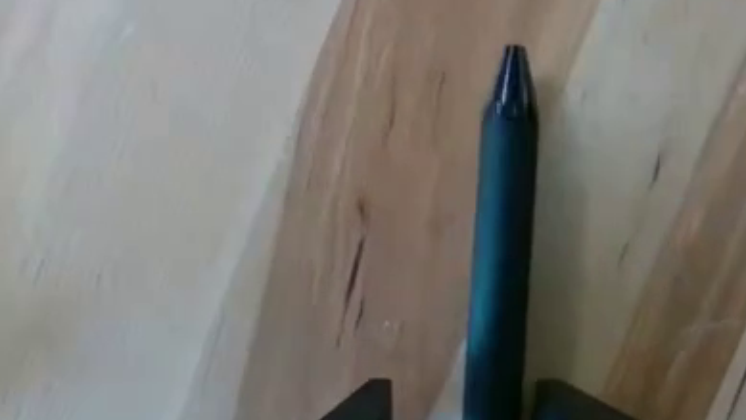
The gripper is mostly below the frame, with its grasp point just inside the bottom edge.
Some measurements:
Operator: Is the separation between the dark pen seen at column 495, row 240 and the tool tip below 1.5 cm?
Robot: no
